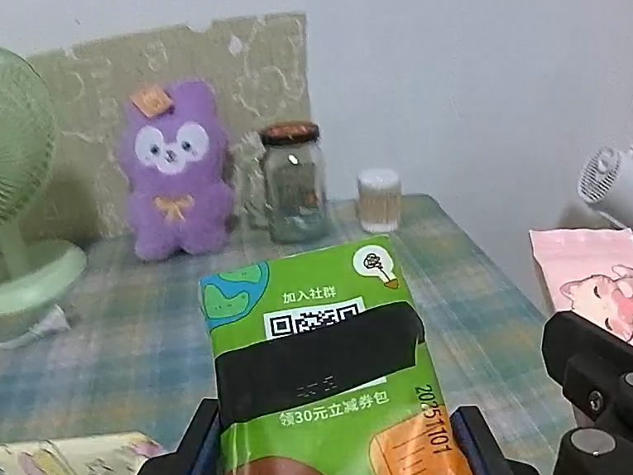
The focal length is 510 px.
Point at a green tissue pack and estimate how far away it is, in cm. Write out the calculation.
Location: (323, 406)
Endpoints: (221, 419), (435, 369)
Span in pixels = √((435 − 221)² + (419 − 369)²) = 220 px
Real span ≈ 4.6 cm
Depth = focal length × real span ÷ span in pixels = 510 × 4.6 ÷ 220 = 10.7 cm
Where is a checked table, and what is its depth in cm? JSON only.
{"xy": [132, 332], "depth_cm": 49.0}
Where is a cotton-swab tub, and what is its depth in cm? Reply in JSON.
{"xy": [381, 199], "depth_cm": 62.6}
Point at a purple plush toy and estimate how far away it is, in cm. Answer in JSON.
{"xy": [178, 175], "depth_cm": 57.9}
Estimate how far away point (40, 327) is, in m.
0.483
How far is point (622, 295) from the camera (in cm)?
13.4
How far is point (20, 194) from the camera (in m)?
0.470
